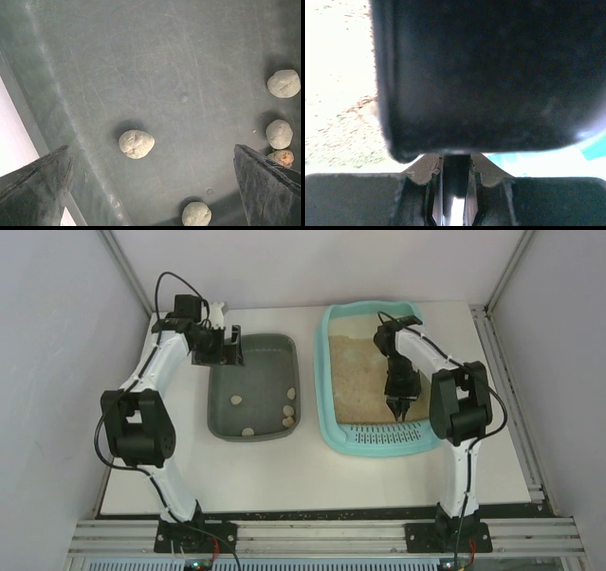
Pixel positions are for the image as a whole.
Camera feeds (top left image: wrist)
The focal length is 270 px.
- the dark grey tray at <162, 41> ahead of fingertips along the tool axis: 13.6 centimeters.
